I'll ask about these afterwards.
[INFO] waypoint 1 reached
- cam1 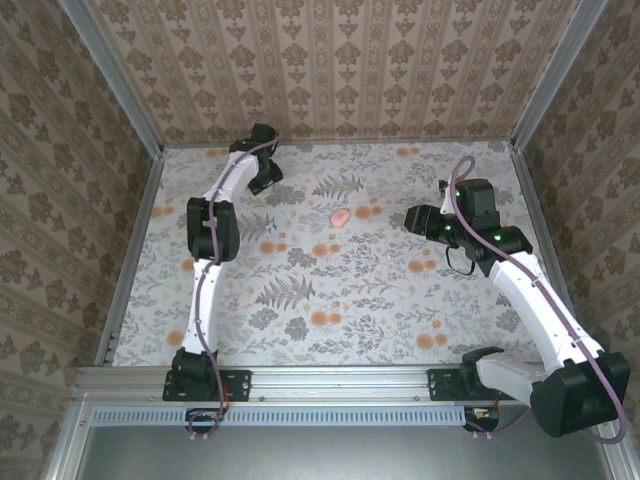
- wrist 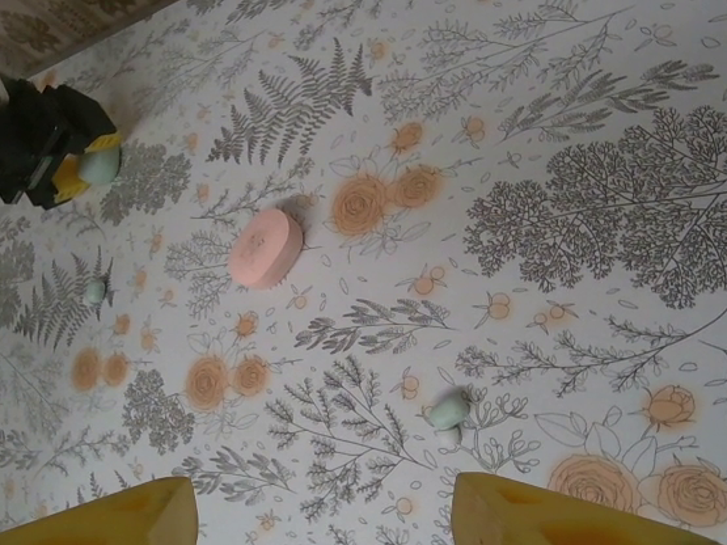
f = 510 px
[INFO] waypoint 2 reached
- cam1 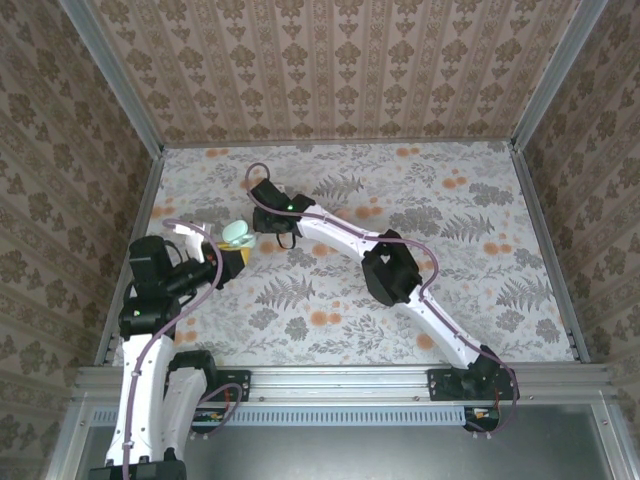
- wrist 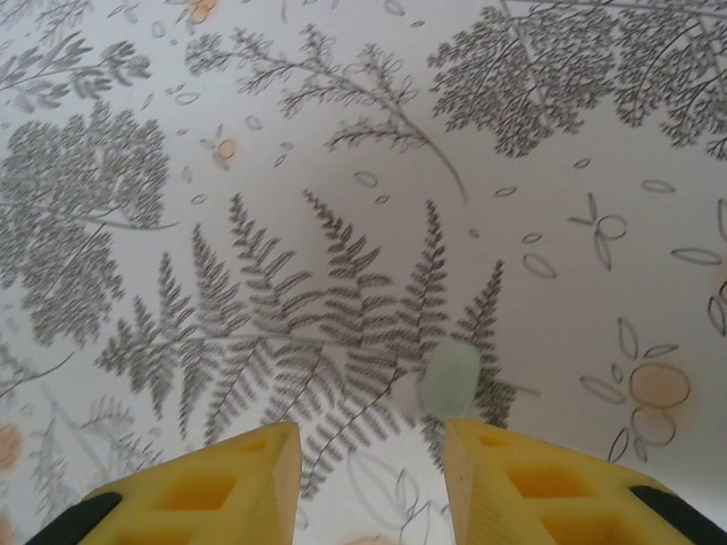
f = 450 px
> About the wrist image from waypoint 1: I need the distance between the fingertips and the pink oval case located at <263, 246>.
approx. 27 cm
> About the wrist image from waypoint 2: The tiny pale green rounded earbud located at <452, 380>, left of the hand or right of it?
right
